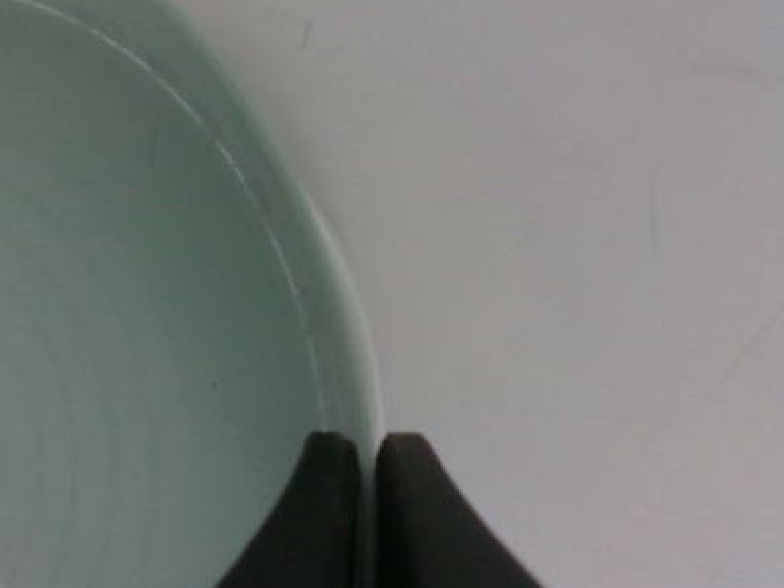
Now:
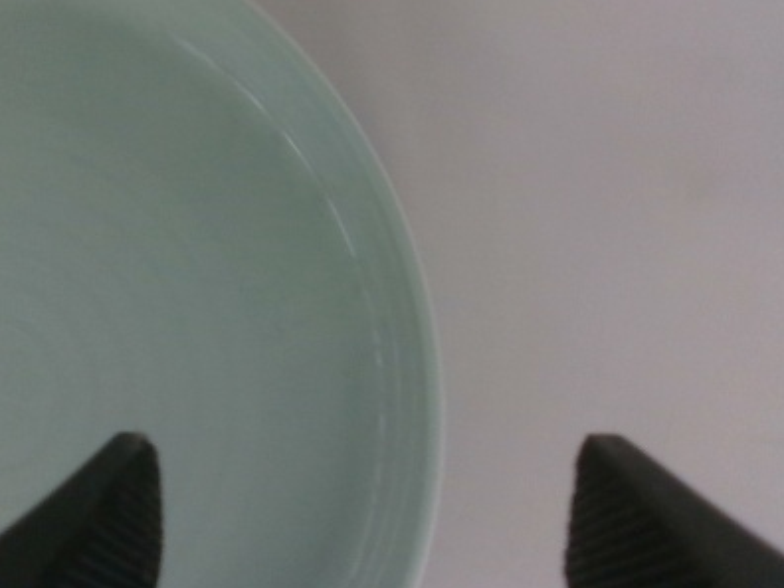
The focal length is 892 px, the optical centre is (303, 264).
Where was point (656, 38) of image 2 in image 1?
[489, 133]
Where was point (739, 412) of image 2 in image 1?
[577, 406]
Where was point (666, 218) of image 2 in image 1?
[509, 263]
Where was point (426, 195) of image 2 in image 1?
[333, 259]
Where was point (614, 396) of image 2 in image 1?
[484, 401]
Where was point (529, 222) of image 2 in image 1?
[410, 274]
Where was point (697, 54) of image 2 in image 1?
[520, 142]
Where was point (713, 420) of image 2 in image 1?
[559, 413]
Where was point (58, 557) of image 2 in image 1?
on the gripper
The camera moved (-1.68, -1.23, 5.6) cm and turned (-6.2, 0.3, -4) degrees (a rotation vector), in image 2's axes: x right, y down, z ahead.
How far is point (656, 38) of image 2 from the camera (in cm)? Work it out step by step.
Match in image 1: (489, 133)
Lens distortion: small
Corrected for the turn = (489, 133) rotated by (6.2, -0.3, 4) degrees = (500, 46)
Disparity in x = 500 - 656 = -156 px
Pixels from centre = 500 - 303 = 197 px
Depth = (focal length * move right - pixels from centre * move ahead) / disparity = (892 * (-1.68) - 197 * 5.6) / (-156) = (-1498.56 - 1103.2) / (-156) = -2601.76 / (-156) = 16.7 cm
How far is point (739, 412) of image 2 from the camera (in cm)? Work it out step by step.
Match in image 1: (577, 406)
Lens distortion: small
Corrected for the turn = (577, 406) rotated by (6.2, -0.3, 4) degrees = (561, 327)
Disparity in x = 561 - 739 = -178 px
Pixels from centre = 561 - 303 = 258 px
Depth = (focal length * move right - pixels from centre * move ahead) / disparity = (892 * (-1.68) - 258 * 5.6) / (-178) = (-1498.56 - 1444.8) / (-178) = -2943.36 / (-178) = 16.5 cm
